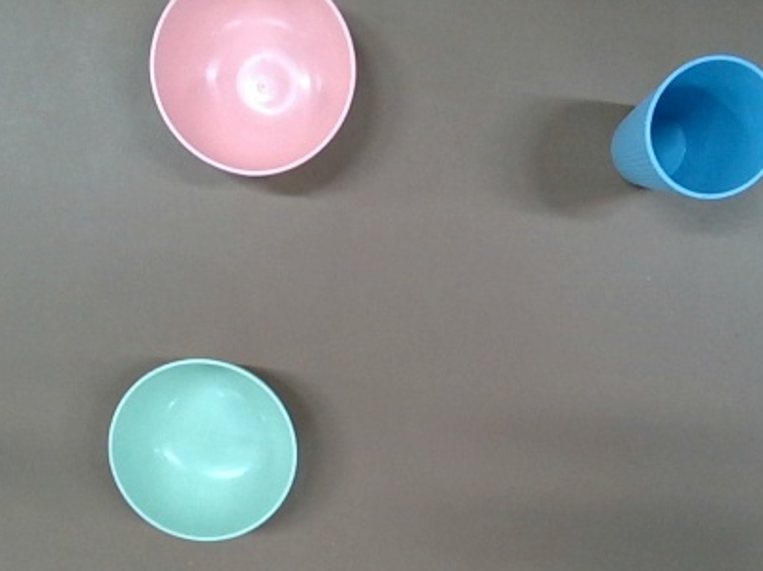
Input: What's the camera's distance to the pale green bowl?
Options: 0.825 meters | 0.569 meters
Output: 0.569 meters
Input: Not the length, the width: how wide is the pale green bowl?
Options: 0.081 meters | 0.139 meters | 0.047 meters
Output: 0.139 meters
